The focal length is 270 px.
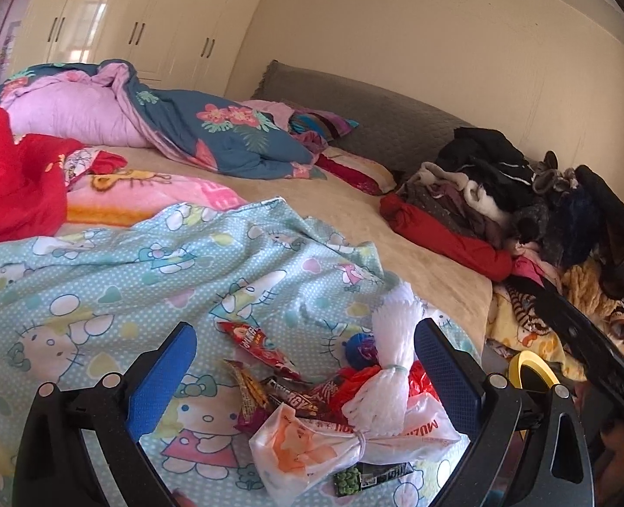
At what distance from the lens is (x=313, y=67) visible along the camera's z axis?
1.855m

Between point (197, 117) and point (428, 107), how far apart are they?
138.9 cm

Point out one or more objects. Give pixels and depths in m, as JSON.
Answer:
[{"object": "blue cartoon sheet", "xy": [85, 280], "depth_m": 0.222}]

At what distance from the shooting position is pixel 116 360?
0.178 metres

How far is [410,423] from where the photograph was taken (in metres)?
0.178

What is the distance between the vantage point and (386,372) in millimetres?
199

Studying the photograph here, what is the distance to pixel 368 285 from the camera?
448 millimetres

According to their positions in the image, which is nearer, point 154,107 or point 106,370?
point 106,370

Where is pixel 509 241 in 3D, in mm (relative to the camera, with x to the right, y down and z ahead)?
(759, -46, 822)

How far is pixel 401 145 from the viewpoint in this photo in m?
1.430

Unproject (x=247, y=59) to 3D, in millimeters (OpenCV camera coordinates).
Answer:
(-663, -2050, 2217)

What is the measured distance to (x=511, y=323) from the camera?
728mm

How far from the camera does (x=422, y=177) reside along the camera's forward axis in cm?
93.7

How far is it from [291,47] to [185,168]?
204.8 cm

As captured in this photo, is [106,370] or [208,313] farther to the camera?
[208,313]

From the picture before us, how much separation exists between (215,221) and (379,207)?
79.5 cm

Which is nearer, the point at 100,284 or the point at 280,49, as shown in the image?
the point at 100,284

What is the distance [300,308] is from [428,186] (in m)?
0.777
